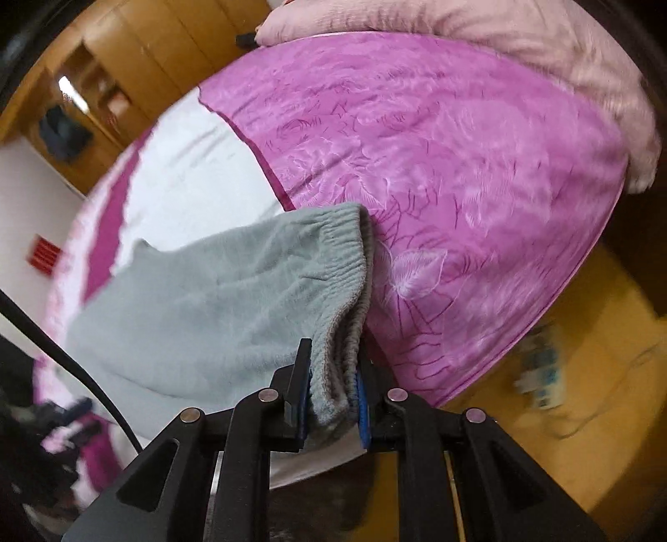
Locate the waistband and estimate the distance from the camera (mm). (x=345, y=259), 141 mm
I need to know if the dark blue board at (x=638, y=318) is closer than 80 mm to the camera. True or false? I can't see the dark blue board here.
